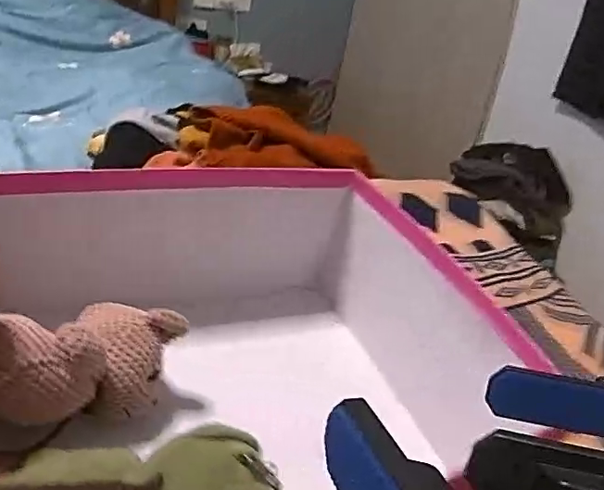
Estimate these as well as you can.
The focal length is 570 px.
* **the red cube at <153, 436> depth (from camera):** can't see any red cube
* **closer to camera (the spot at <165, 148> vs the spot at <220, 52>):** the spot at <165, 148>
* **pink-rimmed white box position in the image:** <441, 268>
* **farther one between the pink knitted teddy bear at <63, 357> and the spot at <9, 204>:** the spot at <9, 204>
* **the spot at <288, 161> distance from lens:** 76.4 centimetres
